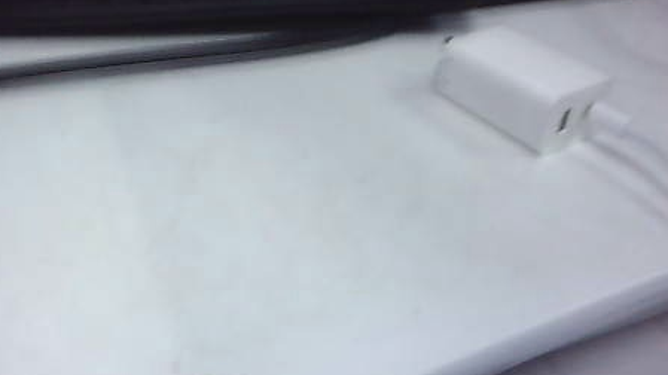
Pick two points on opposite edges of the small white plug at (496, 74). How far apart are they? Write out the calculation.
Actual size: about 7.3 cm
Opposite edges: (445, 48), (584, 120)
Size in pixels = sqrt((584 - 445)^2 + (120 - 48)^2) = 157 px
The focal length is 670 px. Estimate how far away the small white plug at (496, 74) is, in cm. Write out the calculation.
Distance = focal length * actual size / size in pixels = 670 * 7.3 / 157 = 31.2 cm
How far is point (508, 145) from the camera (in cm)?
31.0
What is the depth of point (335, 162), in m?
0.294
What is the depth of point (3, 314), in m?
0.211
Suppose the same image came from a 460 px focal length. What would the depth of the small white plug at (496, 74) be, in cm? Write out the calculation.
Distance = focal length * actual size / size in pixels = 460 * 7.3 / 157 = 21.4 cm
